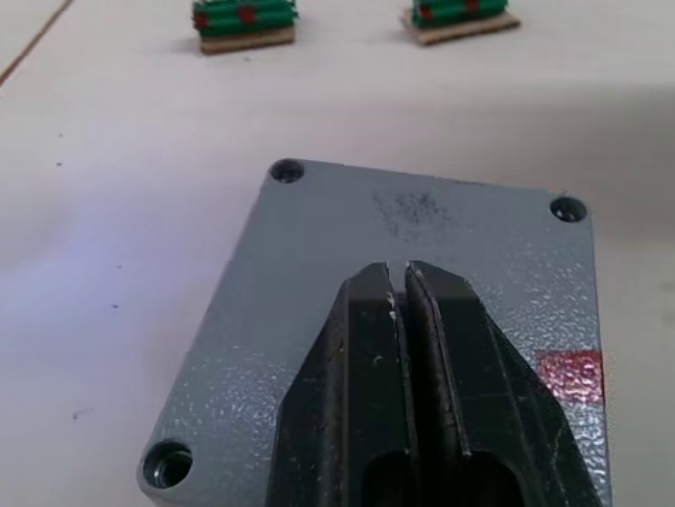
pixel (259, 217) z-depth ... 11.9 cm
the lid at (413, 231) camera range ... 11.5 cm
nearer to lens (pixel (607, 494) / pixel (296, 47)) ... pixel (607, 494)
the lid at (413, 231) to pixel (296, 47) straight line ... 16.8 cm
